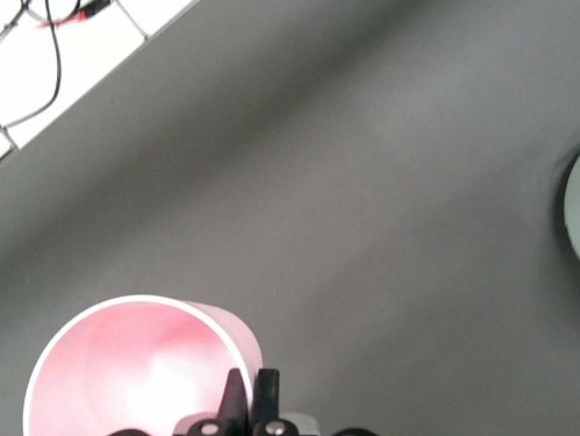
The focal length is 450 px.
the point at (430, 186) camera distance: 60.2 cm
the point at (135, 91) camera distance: 60.9 cm
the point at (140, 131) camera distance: 60.8 cm
